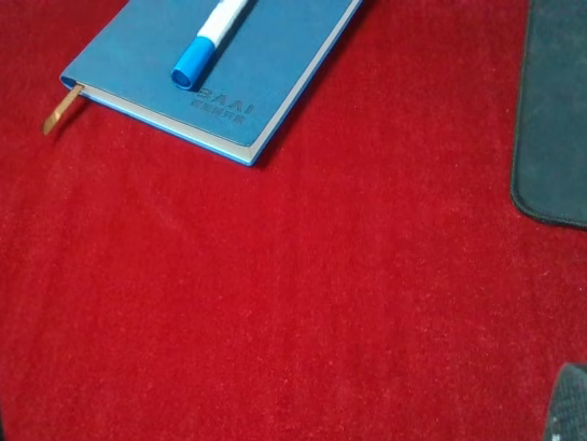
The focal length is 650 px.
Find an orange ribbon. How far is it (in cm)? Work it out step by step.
Position in the image: (61, 109)
Endpoints: (43, 131), (80, 85)
Span in pixels = √((80 - 43)² + (131 - 85)²) = 59 px
Physical span ≈ 4.3 cm
Depth = focal length · physical span / span in pixels = 650 · 4.3 / 59 = 47.4 cm
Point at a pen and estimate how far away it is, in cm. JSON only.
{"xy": [206, 50], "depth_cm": 46.4}
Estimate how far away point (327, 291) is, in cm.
40.1
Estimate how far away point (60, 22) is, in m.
0.543
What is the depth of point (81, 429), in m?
0.359
